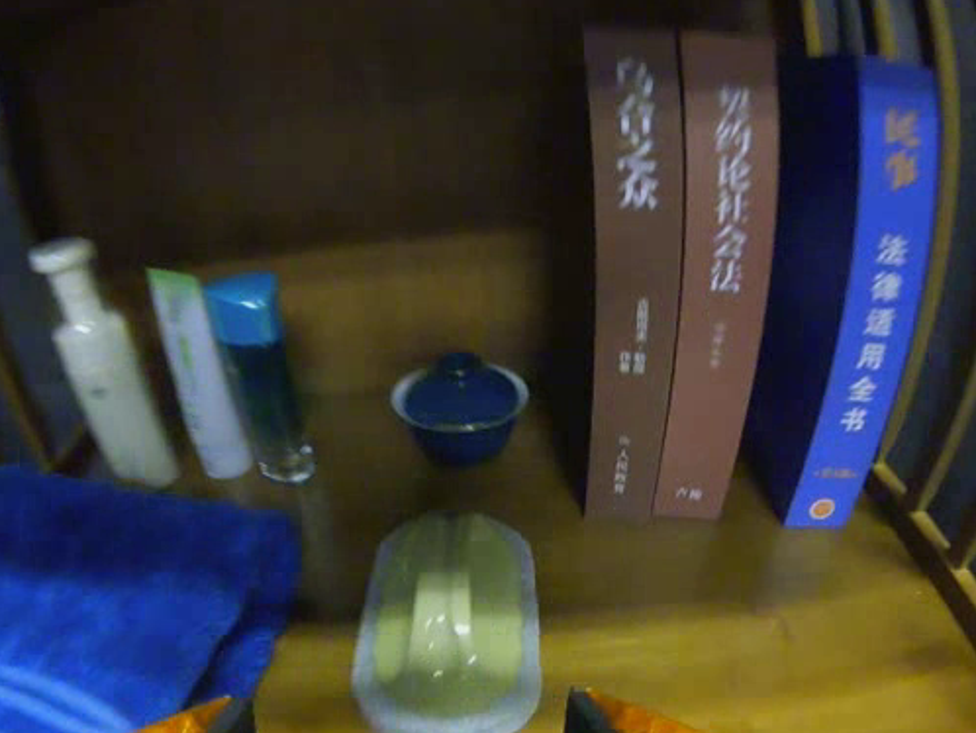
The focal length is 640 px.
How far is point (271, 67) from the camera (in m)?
0.316
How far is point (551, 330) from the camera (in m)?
0.424
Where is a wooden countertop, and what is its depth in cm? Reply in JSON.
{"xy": [710, 645], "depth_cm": 24.5}
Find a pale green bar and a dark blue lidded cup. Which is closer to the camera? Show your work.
Pale green bar: at (449, 632), depth ≈ 21.5 cm
Dark blue lidded cup: at (461, 410), depth ≈ 33.8 cm
Compare the depths: 21.5 < 33.8
Closer: pale green bar
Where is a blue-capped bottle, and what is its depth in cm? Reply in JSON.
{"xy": [261, 375], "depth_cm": 33.3}
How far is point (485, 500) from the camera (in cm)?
34.8
